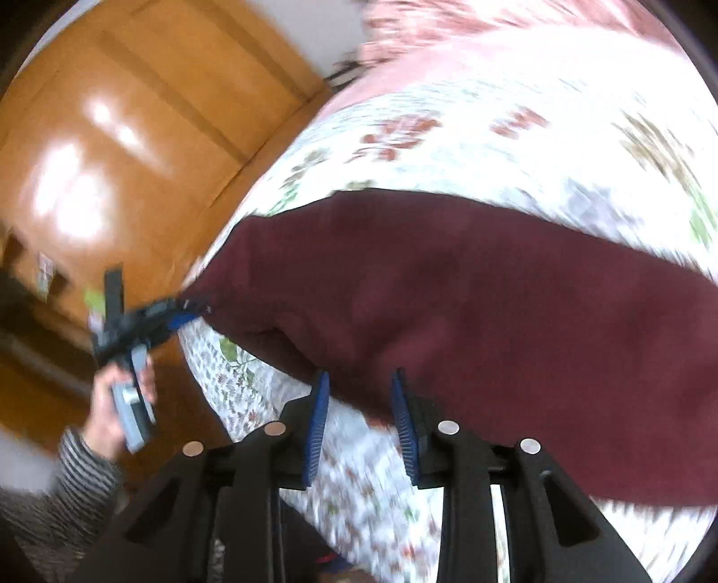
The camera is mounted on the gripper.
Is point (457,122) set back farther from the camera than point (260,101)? No
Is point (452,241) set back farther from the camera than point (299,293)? No
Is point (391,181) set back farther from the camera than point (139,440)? Yes
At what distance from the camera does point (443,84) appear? 394 mm
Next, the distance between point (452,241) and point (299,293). 158 mm
